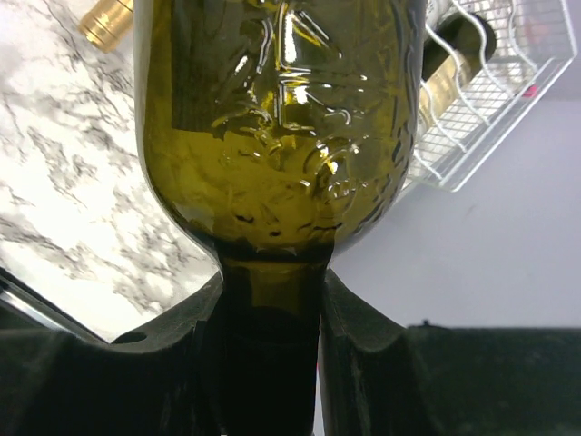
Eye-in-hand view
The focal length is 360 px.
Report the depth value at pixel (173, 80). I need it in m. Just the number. 0.072
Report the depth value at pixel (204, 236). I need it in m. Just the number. 0.084
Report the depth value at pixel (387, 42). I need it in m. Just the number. 0.072
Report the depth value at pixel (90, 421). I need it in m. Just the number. 0.045
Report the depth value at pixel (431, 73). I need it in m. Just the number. 0.396
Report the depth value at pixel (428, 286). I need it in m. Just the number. 0.445
